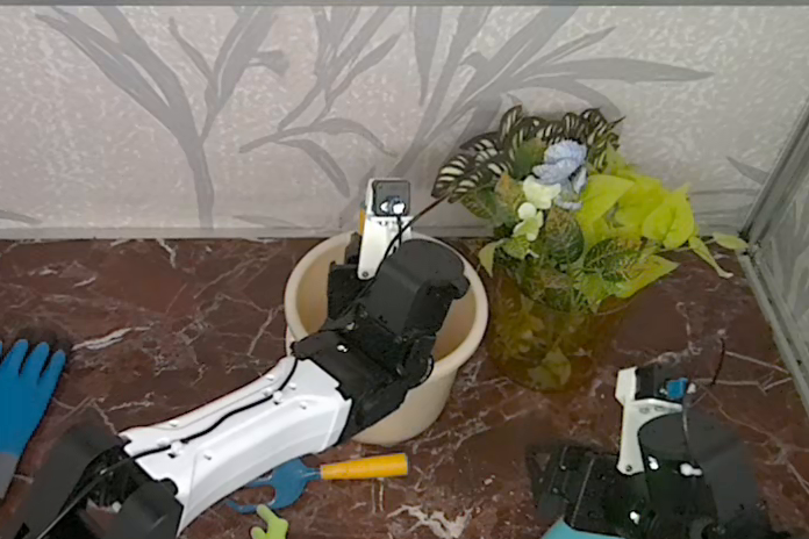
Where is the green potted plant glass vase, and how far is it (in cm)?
(575, 231), 93.8 cm
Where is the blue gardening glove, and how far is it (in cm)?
(8, 397), 104.5 cm
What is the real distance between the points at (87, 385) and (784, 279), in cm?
97.8
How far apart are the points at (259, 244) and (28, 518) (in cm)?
73.7
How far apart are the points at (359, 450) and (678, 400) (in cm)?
41.3
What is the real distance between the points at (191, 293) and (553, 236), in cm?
48.9
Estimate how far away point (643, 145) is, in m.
1.169
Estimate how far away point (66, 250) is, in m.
1.221
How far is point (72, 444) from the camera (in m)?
0.530
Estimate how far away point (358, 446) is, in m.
1.011
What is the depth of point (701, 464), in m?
0.563
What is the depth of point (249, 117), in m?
1.129
